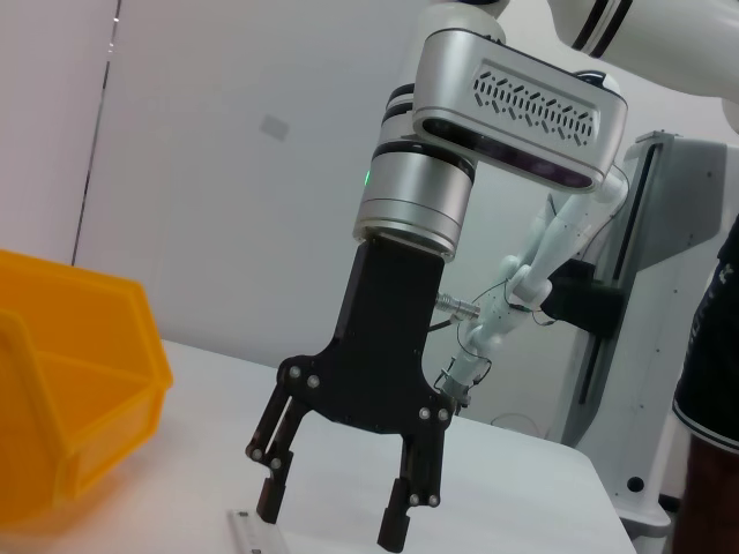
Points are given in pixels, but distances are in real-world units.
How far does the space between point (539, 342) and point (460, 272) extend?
0.37m

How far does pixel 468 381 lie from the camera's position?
1959mm

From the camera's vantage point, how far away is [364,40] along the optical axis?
0.76 m

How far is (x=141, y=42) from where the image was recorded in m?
0.78

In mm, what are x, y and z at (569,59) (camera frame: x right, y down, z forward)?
(706, -750, 2404)

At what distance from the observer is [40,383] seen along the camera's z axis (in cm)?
33.3

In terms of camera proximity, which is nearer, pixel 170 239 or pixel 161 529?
pixel 161 529

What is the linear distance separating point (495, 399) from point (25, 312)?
6.469 ft

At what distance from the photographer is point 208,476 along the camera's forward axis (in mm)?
476

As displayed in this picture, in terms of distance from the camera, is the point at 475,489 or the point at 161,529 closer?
the point at 161,529

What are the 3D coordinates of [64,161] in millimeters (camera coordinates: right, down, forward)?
(-316, -127, 755)

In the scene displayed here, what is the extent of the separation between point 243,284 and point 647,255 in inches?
54.59

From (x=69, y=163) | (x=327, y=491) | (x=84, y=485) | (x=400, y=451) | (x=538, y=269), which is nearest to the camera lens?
(x=84, y=485)

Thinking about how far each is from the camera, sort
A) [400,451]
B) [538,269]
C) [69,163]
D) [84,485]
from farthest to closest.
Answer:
[538,269], [69,163], [400,451], [84,485]

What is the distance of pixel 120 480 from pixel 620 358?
169.6 cm

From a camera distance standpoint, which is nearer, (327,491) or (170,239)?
(327,491)

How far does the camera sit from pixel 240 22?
0.77 metres

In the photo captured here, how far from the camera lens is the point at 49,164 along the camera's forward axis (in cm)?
72.9

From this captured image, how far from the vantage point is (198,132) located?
0.79 metres

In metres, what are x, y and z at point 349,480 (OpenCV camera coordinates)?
(-0.009, 0.147, 0.517)

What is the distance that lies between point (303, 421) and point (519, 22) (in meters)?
2.12

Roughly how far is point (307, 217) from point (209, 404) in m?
0.26

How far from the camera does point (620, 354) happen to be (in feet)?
6.26
